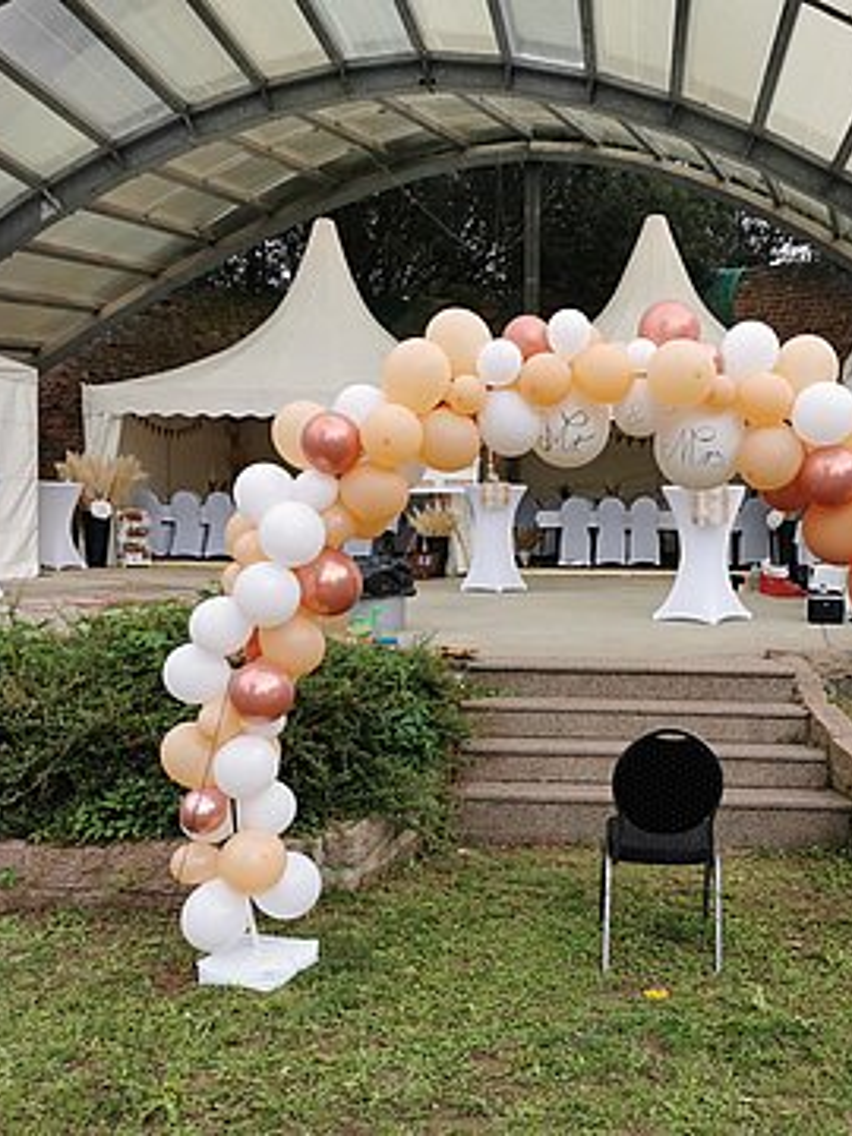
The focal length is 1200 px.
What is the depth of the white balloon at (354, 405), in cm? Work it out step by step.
Edges: (340, 390), (377, 411)
Real span ≈ 11.6 cm
Apparent span = √((377 − 340)² + (411 − 390)²) = 43 px
Distance from the camera = focal length × real span ÷ apparent span = 1200 × 11.6 ÷ 43 = 323.7 cm
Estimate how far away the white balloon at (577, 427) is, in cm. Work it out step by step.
Edges: (540, 432), (611, 431)
Real span ≈ 20.5 cm
Apparent span = √((611 − 540)² + (432 − 431)²) = 71 px
Distance from the camera = focal length × real span ÷ apparent span = 1200 × 20.5 ÷ 71 = 346.5 cm
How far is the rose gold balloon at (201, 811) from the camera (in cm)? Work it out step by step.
Edges: (178, 813), (229, 813)
Real span ≈ 13.8 cm
Apparent span = 229 − 178 = 51 px
Distance from the camera = focal length × real span ÷ apparent span = 1200 × 13.8 ÷ 51 = 324.7 cm
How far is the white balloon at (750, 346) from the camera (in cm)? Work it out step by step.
Edges: (718, 349), (780, 349)
Real span ≈ 17.3 cm
Apparent span = 780 − 718 = 62 px
Distance from the camera = focal length × real span ÷ apparent span = 1200 × 17.3 ÷ 62 = 334.8 cm
